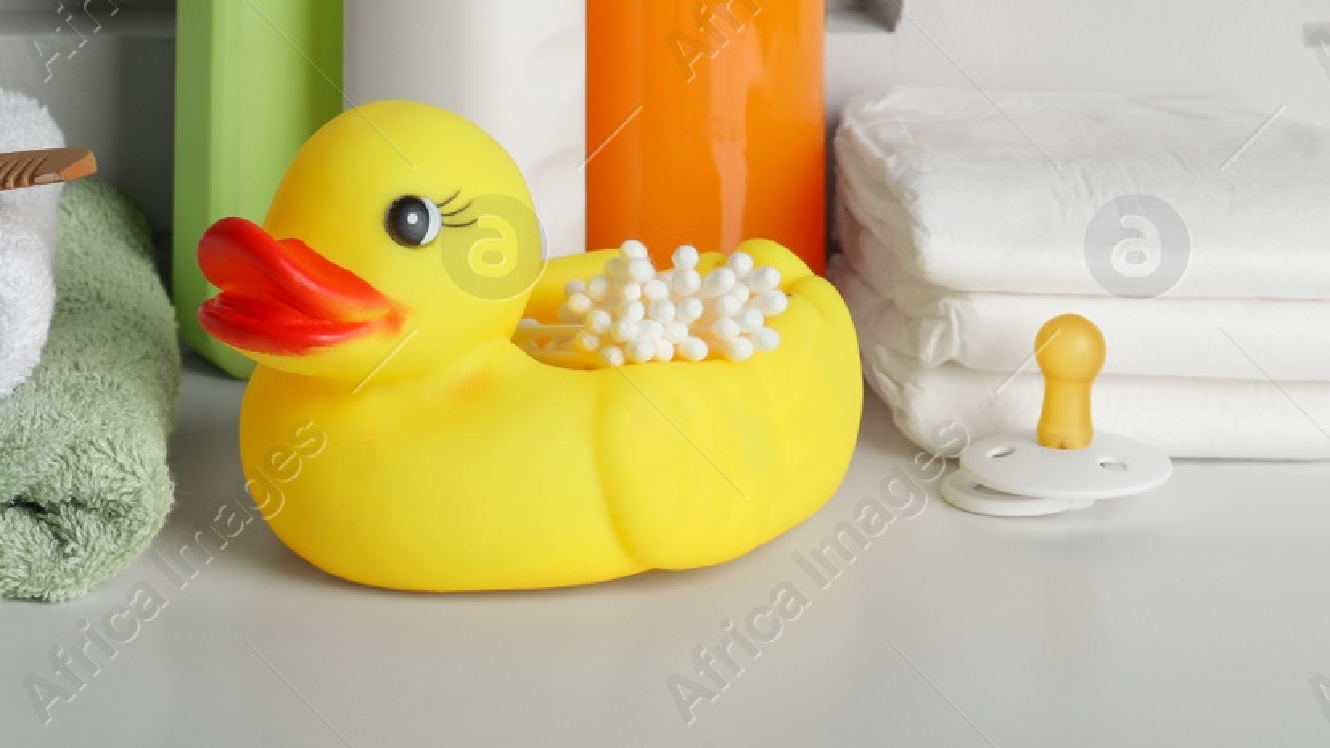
Quick one: depth of the large yellow rubber duck bath toy at 478,406? Roughly is fine.
732 mm
How far is the surface at 589,512 from where the picture was taken? Roughly is fine.
729 mm
distance camera the surface at 1141,431
Roughly is fine.
813 mm
How far back from the lens is the surface at 365,468? Roughly is fine.
733 mm
